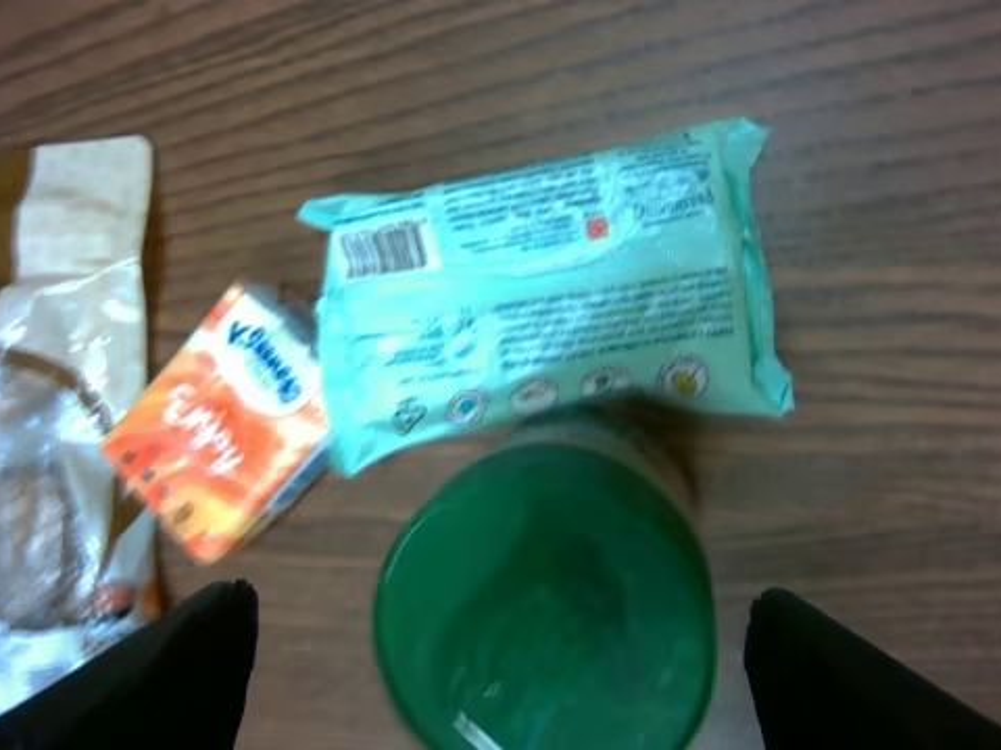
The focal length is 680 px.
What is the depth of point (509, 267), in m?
0.180
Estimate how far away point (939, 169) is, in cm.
17.8
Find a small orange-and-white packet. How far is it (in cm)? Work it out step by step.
Location: (215, 446)
Edge pixels: (170, 363), (300, 492)
Size in the image = √((300 - 170)² + (492 - 363)²) = 183 px
Real size ≈ 5.5 cm
Distance = focal length · real size / size in the image = 680 · 5.5 / 183 = 20.4 cm
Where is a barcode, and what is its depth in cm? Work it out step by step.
Location: (382, 248)
Edge pixels: (345, 258), (425, 242)
Size in the image = √((425 - 345)² + (258 - 242)²) = 82 px
Real size ≈ 2.3 cm
Distance = focal length · real size / size in the image = 680 · 2.3 / 82 = 19.1 cm
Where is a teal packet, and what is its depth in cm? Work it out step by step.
Location: (545, 284)
Edge pixels: (320, 327), (764, 266)
Size in the image = √((764 - 320)² + (327 - 266)²) = 448 px
Real size ≈ 12.2 cm
Distance = focal length · real size / size in the image = 680 · 12.2 / 448 = 18.5 cm
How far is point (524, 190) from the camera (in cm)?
17.7
